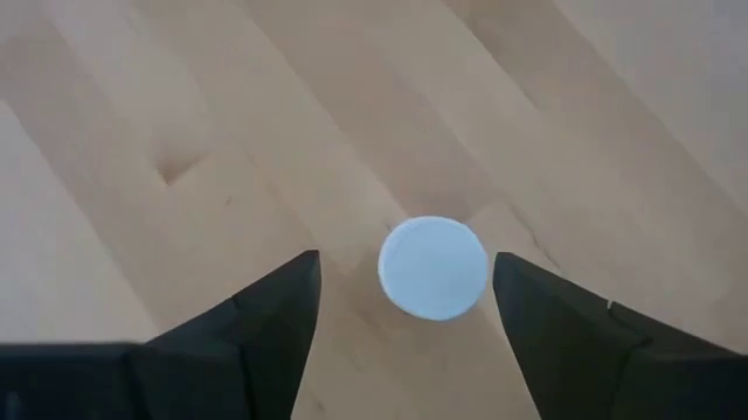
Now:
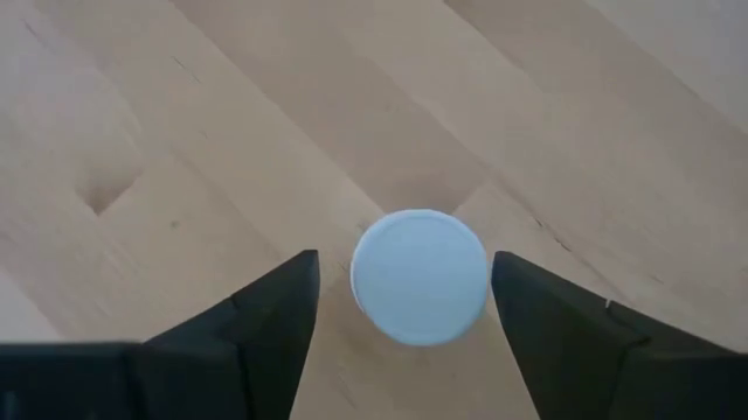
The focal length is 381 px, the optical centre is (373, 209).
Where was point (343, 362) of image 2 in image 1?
[356, 334]
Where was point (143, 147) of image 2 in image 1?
[209, 133]
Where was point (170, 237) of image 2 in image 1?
[224, 212]
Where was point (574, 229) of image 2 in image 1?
[564, 249]
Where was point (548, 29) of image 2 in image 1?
[566, 76]
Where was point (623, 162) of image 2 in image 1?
[614, 199]
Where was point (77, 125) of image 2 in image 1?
[155, 107]
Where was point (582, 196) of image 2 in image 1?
[575, 223]
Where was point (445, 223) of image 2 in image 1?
[459, 232]
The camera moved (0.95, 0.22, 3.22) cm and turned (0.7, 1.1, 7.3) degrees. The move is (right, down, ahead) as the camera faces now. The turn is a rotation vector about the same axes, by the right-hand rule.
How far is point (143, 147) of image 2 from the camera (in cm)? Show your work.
Match in image 1: (209, 133)
Lens distortion: small
Without the rotation = (209, 133) rotated by (-0.7, -1.1, -7.3) degrees = (192, 159)
Shift in x = 192 - 143 = 49 px
Pixels from centre = 192 - 373 = -181 px
Depth = (focal length * move right - pixels from centre * move ahead) / shift = (381 * 0.95 - (-181) * 3.22) / 49 = (361.95 - (-582.82)) / 49 = 944.77 / 49 = 19.3 cm
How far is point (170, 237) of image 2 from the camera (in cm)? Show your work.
Match in image 1: (224, 212)
Lens distortion: small
Without the rotation = (224, 212) rotated by (-0.7, -1.1, -7.3) degrees = (217, 236)
Shift in x = 217 - 170 = 47 px
Pixels from centre = 217 - 373 = -156 px
Depth = (focal length * move right - pixels from centre * move ahead) / shift = (381 * 0.95 - (-156) * 3.22) / 47 = (361.95 - (-502.32)) / 47 = 864.27 / 47 = 18.4 cm
